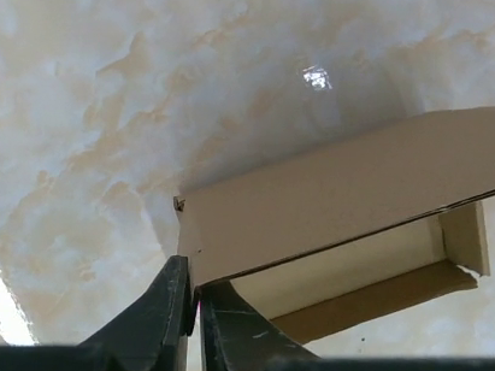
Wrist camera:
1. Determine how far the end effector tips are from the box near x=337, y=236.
It's 4.9 cm.
